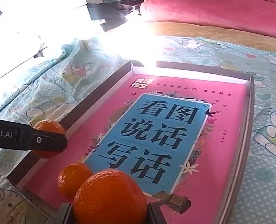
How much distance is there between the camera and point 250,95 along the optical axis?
0.258m

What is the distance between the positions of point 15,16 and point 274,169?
1.505 meters

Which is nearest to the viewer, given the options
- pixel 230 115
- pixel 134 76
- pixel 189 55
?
pixel 230 115

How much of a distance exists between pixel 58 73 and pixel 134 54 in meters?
0.190

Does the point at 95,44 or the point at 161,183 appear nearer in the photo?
the point at 161,183

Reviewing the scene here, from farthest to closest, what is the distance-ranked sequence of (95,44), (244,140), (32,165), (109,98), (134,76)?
(95,44), (134,76), (109,98), (32,165), (244,140)

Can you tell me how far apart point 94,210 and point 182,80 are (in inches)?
11.81

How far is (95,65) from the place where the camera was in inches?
19.30

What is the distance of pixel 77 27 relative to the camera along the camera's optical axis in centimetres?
147.1

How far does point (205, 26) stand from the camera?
689 mm

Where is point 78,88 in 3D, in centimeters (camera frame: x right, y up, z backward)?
(-11.9, 5.0, -41.4)

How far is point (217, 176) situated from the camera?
19.4 centimetres

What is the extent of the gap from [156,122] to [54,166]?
0.144 meters

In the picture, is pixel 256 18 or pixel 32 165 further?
pixel 256 18

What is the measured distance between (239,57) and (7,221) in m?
0.525

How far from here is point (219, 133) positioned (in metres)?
0.241

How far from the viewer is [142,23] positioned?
85.3 centimetres

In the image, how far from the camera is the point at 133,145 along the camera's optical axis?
248 mm

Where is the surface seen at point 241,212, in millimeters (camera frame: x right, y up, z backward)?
(100, -88, -164)

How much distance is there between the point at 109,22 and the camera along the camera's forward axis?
164.5 cm

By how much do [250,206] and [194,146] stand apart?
0.303ft

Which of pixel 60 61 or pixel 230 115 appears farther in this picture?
pixel 60 61

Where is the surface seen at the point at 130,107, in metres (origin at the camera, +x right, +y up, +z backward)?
(-0.011, 0.006, -0.317)
